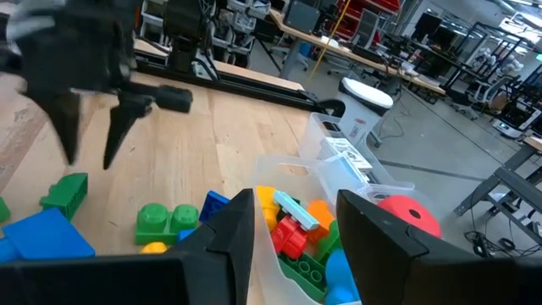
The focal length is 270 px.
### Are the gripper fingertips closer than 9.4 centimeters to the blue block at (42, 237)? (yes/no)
No.

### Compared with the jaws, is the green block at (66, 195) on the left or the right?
Left.

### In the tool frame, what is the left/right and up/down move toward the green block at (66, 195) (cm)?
Left by 21.1 centimeters, down by 7.4 centimeters.

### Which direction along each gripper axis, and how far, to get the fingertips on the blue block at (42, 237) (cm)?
Left by 19.9 centimeters, down by 8.6 centimeters, forward by 8.7 centimeters.

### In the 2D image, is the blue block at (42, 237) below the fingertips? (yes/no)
Yes.

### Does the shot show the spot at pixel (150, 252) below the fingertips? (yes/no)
Yes.

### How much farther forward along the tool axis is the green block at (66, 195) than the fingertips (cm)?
13.5 centimeters.

